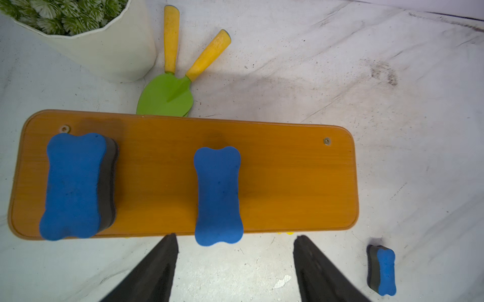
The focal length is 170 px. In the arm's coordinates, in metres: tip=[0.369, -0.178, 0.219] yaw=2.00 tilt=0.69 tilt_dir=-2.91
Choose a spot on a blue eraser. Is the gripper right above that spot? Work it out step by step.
Blue eraser: pixel (219, 225)
Going straight down, the gripper lands at: (230, 229)
Gap right in the picture ≈ -0.009 m
Gap up in the picture ≈ 0.003 m
Picture right, in the arm's axes = (cos(yaw), sin(yaw)) = (cos(2.00), sin(2.00)) = (-0.416, 0.909)
Picture up, in the arm's axes = (-sin(yaw), cos(yaw)) = (-0.909, -0.416)
Move = gap right * picture right + gap up * picture up = -0.009 * (-0.416, 0.909) + 0.003 * (-0.909, -0.416) = (0.001, -0.009) m
Target = tip + move = (0.369, -0.178) + (0.001, -0.009) = (0.370, -0.187) m
Distance to move = sqrt(0.001^2 + (-0.009)^2) = 0.009 m
Lined up (within 0.02 m)? 0.009 < 0.02, so yes
